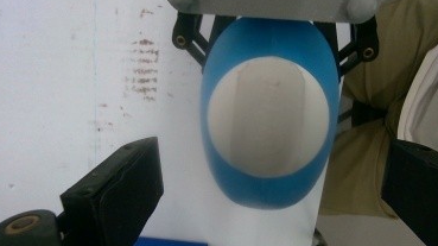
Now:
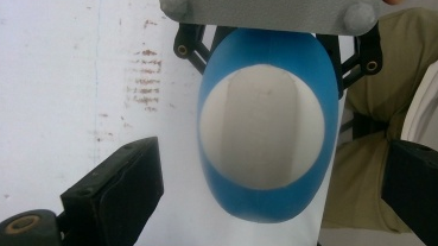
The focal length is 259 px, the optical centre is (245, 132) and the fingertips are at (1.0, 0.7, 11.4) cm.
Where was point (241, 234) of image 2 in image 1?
[242, 221]
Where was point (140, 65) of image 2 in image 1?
[138, 55]
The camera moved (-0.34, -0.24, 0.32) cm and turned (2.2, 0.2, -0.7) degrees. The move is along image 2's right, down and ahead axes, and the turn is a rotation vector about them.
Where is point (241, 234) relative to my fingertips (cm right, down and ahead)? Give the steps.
In image 1: (242, 221)
Lens distortion: small
With the camera's turn undone = (242, 221) rotated by (-2.2, -0.2, 0.7) degrees = (240, 232)
Disparity in y = 232 - 234 = -2 px, too small to triangulate
Depth by eye ~ 33.7 cm
Right of the camera ~ -0.6 cm
Down from the camera ~ 13.4 cm
From the fingertips = (right, down, depth) - fingertips = (-0.6, 13.4, 33.7) - (1.0, 0.7, 11.4) = (-1.6, 12.7, 22.3) cm
Between the fingers? no
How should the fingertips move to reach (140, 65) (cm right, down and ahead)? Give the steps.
In image 1: (138, 55)
Lens distortion: small
With the camera's turn undone = (138, 55) rotated by (-2.2, -0.2, 0.7) degrees = (139, 64)
Disparity in x = 139 - 140 = -1 px, too small to triangulate
Depth by eye ~ 30.6 cm
Right of the camera = (x - centre x) * depth / focal length = (140 - 245) * 30.6 / 259 = -12.4 cm
Down from the camera = (y - centre y) * depth / focal length = (65 - 132) * 30.6 / 259 = -7.9 cm
From the fingertips = (right, down, depth) - fingertips = (-12.4, -7.9, 30.6) - (1.0, 0.7, 11.4) = (-13.4, -8.6, 19.2) cm
Between the fingers? no
